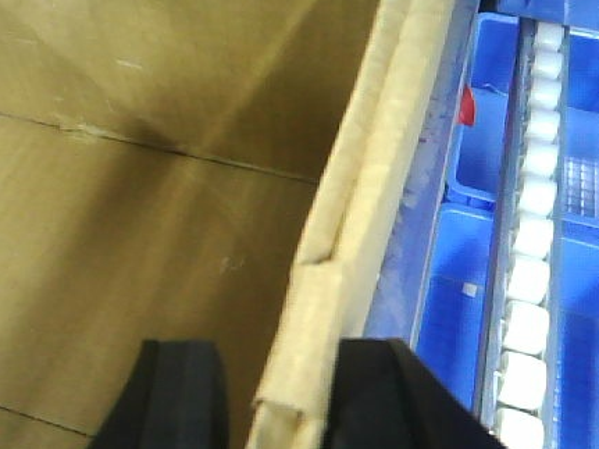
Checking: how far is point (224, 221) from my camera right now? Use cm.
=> 34.6 cm
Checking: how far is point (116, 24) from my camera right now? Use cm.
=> 30.1 cm
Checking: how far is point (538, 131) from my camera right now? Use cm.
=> 53.0 cm
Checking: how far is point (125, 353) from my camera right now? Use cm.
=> 30.6 cm
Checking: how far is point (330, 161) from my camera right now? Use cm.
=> 13.0 cm
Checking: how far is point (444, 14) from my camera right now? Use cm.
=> 15.3 cm
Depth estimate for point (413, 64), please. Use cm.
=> 14.3 cm
